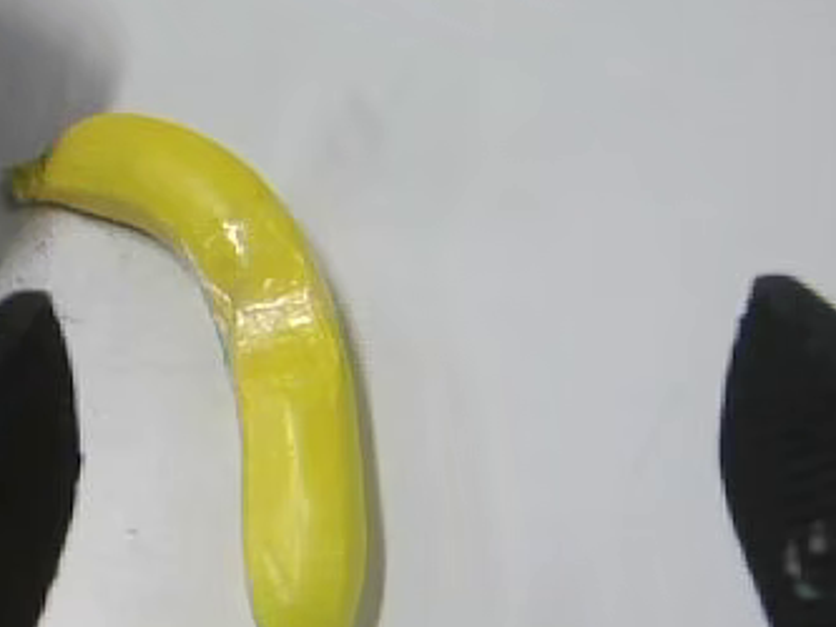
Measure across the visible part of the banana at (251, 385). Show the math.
Actual size ≈ 15.9 cm
Edges: (101, 112), (377, 614)
Size in pixels = √((377 - 101)² + (614 - 112)²) = 573 px
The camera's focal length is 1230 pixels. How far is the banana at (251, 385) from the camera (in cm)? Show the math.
Distance from the camera = focal length · actual size / size in pixels = 1230 · 15.9 / 573 = 34.1 cm
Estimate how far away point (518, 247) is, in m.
0.369
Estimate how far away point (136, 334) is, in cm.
35.2
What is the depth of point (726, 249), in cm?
37.2
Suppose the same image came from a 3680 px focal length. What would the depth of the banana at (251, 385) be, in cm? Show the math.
Distance from the camera = focal length · actual size / size in pixels = 3680 · 15.9 / 573 = 102.1 cm
